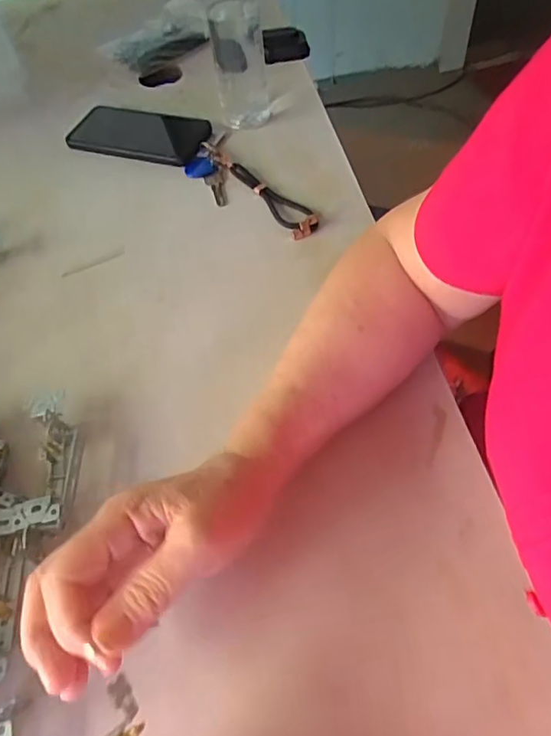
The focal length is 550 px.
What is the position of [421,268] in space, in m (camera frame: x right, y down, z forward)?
(0.102, -0.070, 0.381)

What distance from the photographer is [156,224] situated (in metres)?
0.567

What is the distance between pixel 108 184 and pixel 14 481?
13.88 inches

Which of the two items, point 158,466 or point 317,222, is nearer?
point 158,466

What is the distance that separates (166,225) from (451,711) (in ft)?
1.542

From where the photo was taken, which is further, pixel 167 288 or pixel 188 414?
pixel 167 288

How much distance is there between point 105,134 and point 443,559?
596 mm

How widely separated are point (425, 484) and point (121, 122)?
0.558 meters

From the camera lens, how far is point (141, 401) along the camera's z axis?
1.438 feet

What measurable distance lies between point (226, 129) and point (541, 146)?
0.475 m

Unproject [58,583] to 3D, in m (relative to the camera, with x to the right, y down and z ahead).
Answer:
(-0.103, 0.103, 0.266)

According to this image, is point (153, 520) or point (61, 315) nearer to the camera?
point (153, 520)

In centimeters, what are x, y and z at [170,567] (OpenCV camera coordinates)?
(-5.2, 9.8, 27.4)

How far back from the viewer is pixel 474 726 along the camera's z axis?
31.2cm

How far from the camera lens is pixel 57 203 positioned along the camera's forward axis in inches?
24.11

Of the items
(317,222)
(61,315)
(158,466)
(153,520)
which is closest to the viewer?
(153,520)

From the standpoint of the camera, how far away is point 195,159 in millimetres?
615

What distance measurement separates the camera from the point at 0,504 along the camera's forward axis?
384 mm

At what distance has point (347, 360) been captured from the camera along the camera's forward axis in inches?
14.68

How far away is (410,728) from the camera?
1.021 ft

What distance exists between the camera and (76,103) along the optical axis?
0.705 m

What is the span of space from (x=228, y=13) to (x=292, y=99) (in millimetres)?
136

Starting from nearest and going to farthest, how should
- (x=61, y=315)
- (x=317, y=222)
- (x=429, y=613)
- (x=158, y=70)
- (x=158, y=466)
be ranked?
(x=429, y=613) → (x=158, y=466) → (x=61, y=315) → (x=317, y=222) → (x=158, y=70)
